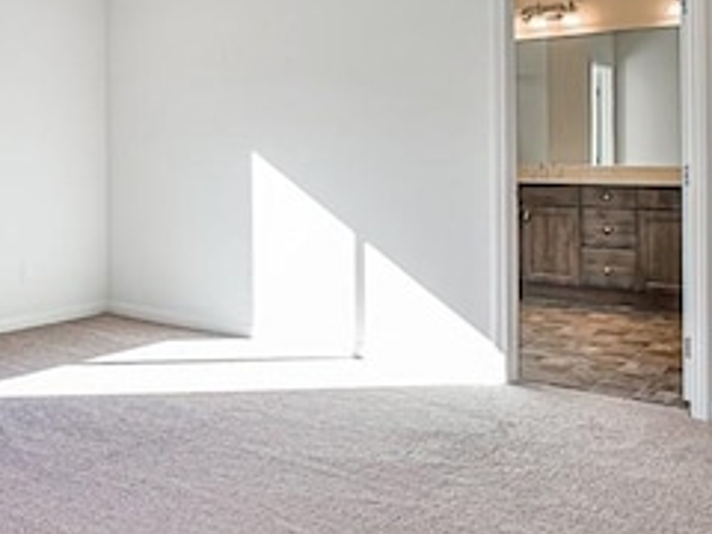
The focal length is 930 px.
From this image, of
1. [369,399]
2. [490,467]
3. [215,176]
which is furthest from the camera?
[215,176]

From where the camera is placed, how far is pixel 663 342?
6.18 meters

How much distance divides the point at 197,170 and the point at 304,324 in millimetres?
1218

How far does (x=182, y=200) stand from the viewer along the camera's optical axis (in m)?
6.06

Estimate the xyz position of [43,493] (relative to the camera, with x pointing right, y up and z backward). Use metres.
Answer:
(-1.08, -0.78, -3.16)

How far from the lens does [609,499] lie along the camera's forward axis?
11.5 feet

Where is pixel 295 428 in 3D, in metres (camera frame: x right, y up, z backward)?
(-0.28, -0.67, -4.08)

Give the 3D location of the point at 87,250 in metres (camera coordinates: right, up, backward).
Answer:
(-1.86, 0.10, -6.29)

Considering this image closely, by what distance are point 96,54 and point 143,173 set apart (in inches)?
35.8

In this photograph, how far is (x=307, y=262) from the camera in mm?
5600

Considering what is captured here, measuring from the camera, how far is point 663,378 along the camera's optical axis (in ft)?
17.3

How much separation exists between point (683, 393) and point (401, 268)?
4.63ft

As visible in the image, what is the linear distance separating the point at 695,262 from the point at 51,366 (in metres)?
3.12

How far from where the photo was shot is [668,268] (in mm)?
7129

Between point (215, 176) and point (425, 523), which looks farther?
point (215, 176)

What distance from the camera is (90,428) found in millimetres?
3884

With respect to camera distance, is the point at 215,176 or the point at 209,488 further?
the point at 215,176

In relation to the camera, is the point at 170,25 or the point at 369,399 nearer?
the point at 369,399

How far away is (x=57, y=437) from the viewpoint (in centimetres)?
375

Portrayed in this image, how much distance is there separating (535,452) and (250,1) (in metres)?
3.12

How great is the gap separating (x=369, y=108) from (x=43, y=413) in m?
2.45

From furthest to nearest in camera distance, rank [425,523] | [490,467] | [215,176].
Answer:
[215,176] > [490,467] > [425,523]

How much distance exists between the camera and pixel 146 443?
12.3 ft
